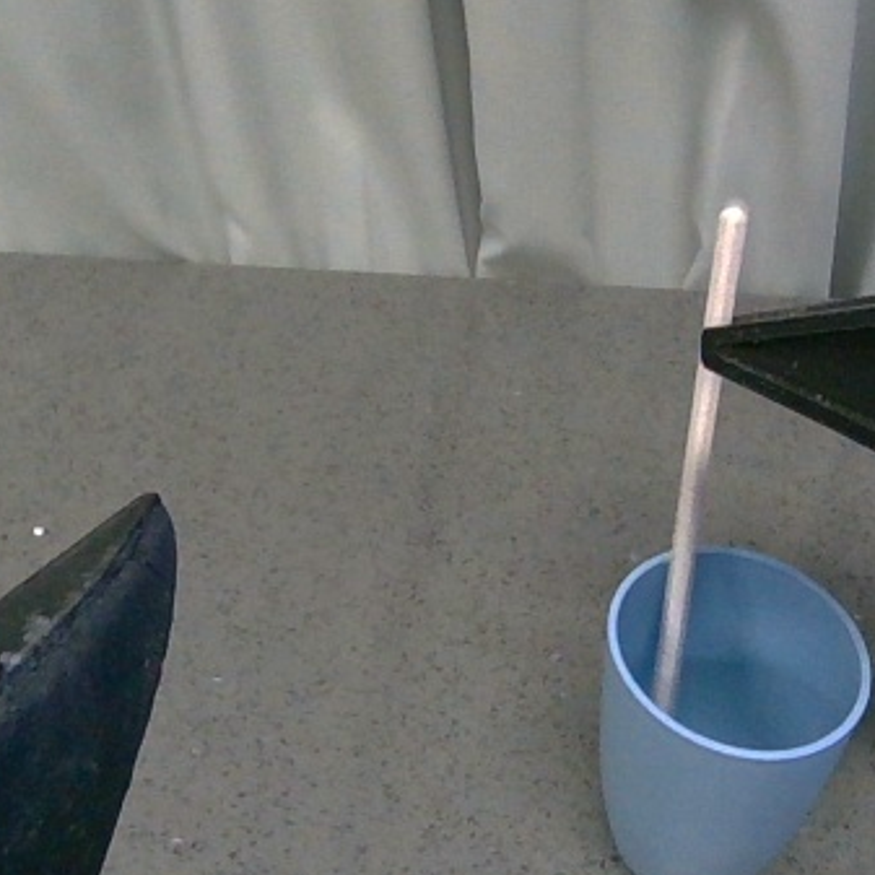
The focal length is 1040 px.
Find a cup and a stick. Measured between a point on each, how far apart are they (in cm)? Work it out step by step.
Cup: at (725, 759), depth ~ 28.4 cm
Stick: at (694, 484), depth ~ 30.9 cm
Difference across the image ~ 7.2 cm
Depth difference = 30.9 - 28.4 = 2.5 cm
Distance = sqrt(difference across the image**2 + depth difference**2) = sqrt(7.2**2 + 2.5**2) = 7.6 cm
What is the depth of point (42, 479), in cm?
51.0
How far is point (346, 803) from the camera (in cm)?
37.6
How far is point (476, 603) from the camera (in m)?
0.457
